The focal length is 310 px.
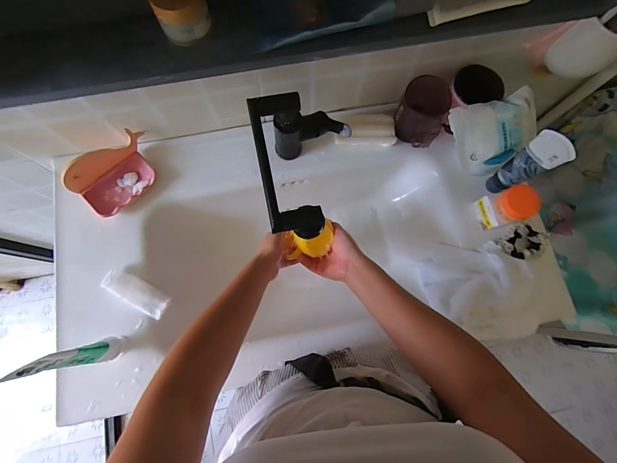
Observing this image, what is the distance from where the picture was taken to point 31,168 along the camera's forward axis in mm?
623

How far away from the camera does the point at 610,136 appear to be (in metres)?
0.677

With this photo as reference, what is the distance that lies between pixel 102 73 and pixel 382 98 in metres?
0.461

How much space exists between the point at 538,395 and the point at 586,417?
0.177m

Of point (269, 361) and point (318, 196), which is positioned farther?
point (318, 196)

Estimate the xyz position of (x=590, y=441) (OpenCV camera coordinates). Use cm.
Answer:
(114.5, 85.4, 124.3)

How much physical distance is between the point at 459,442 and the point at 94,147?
69.0 cm

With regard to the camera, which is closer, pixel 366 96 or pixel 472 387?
pixel 472 387

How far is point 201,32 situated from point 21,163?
0.525 m

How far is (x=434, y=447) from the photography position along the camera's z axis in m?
0.199

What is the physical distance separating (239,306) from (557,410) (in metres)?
1.595

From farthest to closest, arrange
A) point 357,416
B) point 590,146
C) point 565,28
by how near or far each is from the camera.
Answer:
point 590,146 → point 565,28 → point 357,416

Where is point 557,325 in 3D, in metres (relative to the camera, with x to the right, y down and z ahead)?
(0.716, 0.270, 0.878)

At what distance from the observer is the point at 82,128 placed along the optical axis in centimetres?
52.1

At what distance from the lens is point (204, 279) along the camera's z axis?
24.54 inches

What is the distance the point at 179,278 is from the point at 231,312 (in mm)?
255

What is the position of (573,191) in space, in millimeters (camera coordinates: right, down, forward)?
(674, -101, 778)

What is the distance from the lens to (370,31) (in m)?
0.354

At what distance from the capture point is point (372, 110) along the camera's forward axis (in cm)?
60.3

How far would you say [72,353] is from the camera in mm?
381

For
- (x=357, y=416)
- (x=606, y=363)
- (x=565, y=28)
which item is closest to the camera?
(x=357, y=416)

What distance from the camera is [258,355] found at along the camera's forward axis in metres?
0.527

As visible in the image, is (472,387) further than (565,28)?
No
